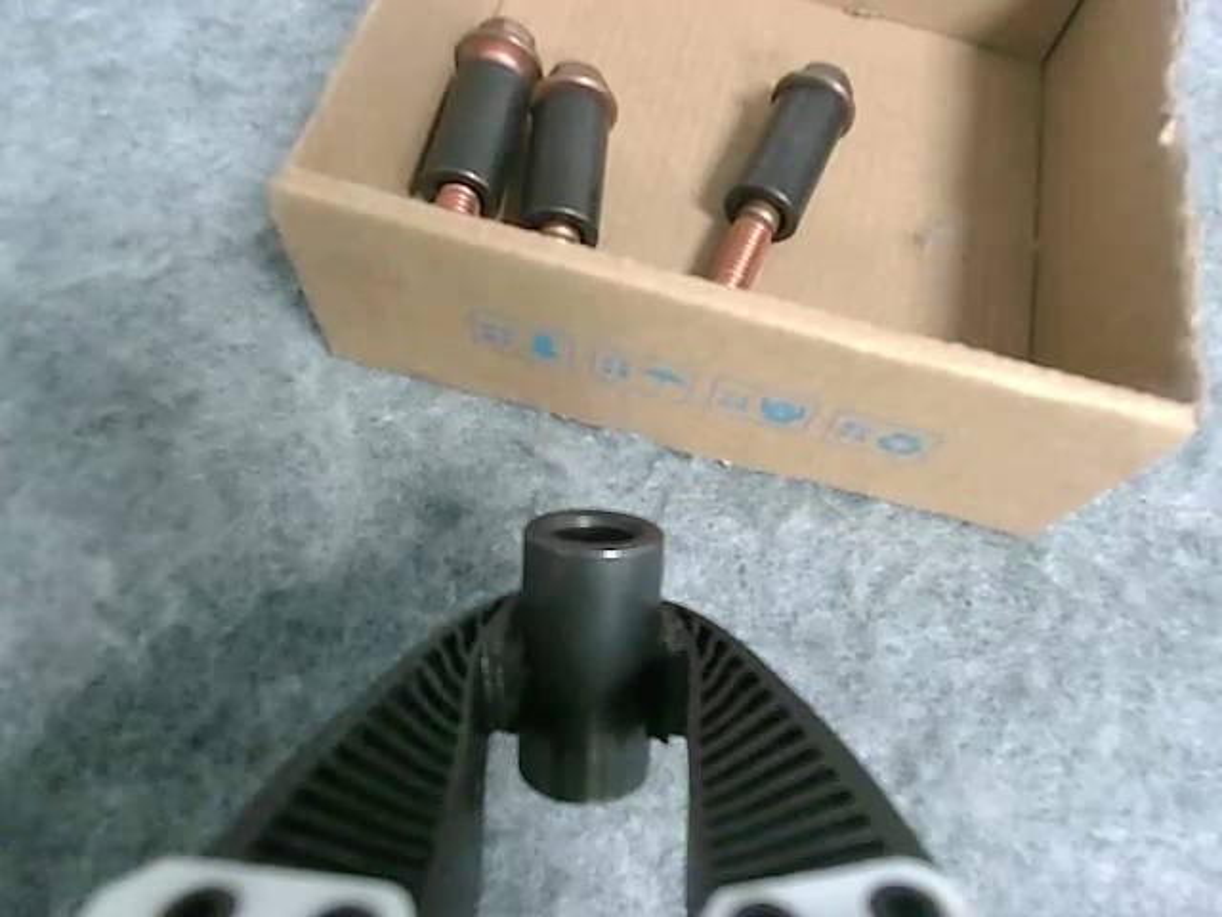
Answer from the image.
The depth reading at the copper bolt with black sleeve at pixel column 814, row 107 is 7.9 inches.
